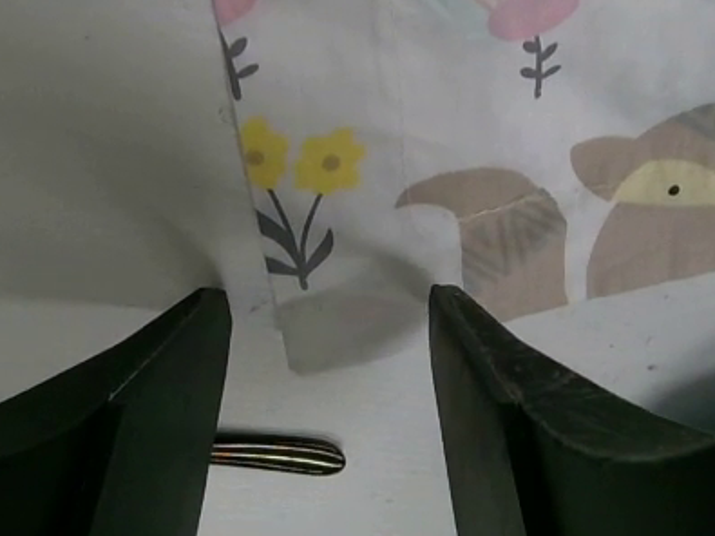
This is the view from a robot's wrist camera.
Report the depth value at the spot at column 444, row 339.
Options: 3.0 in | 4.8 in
4.8 in

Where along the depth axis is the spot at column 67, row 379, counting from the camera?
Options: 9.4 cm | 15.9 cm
9.4 cm

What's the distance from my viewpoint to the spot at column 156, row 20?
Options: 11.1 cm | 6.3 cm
11.1 cm

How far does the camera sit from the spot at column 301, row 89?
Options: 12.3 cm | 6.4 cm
12.3 cm

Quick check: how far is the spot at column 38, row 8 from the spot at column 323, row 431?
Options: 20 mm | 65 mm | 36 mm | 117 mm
117 mm

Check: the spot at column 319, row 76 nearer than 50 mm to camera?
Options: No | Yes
No

